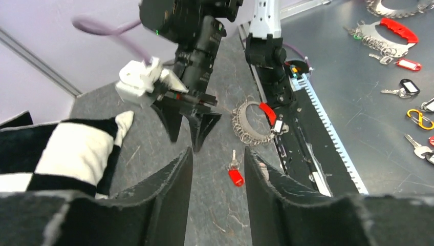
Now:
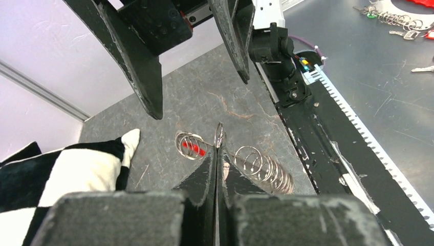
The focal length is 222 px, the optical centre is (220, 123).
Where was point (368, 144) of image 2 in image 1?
[337, 149]
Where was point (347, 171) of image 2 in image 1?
[316, 170]
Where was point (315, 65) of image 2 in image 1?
[303, 74]
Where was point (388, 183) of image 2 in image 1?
[347, 182]
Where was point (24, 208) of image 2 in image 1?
[21, 173]
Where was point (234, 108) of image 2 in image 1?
[226, 103]
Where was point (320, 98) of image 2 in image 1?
[303, 104]
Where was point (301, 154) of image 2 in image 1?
[280, 151]
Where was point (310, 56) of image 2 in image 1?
[300, 65]
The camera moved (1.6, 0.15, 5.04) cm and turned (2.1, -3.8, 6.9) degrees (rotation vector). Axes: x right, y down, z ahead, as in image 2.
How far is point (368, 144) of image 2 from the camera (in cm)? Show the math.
In image 1: (337, 149)
Lens distortion: small
With the camera's turn undone = (337, 149) rotated by (-2.1, 3.8, -6.9) degrees = (360, 143)
Disparity in x = 360 − 368 = -8 px, too small to triangulate
Depth by eye ≈ 38.9 cm
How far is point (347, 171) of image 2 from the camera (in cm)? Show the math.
In image 1: (316, 170)
Lens distortion: small
With the camera's turn undone = (316, 170) rotated by (-2.1, 3.8, -6.9) degrees = (341, 167)
Disparity in x = 341 − 347 = -6 px, too small to triangulate
Depth by eye ≈ 38.1 cm
